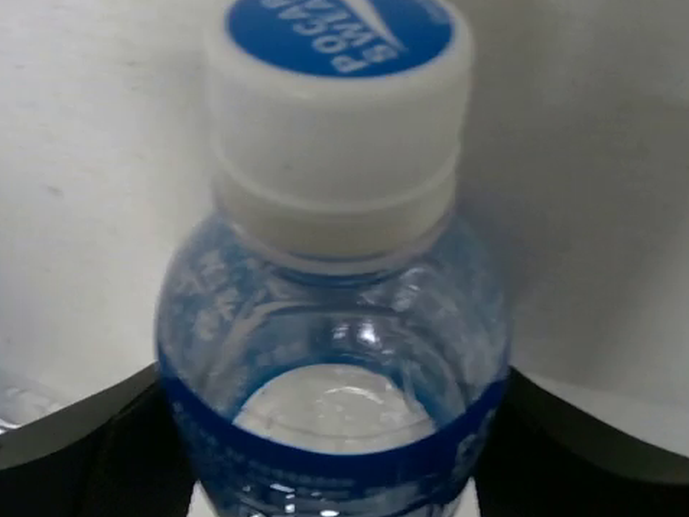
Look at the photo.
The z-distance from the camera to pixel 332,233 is 9 cm.
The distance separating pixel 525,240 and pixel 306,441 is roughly 6 cm.
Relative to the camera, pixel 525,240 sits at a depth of 12 cm.
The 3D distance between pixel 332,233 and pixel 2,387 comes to 27 cm.
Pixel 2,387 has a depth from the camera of 29 cm.
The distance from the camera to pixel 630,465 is 7 cm.
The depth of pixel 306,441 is 9 cm.
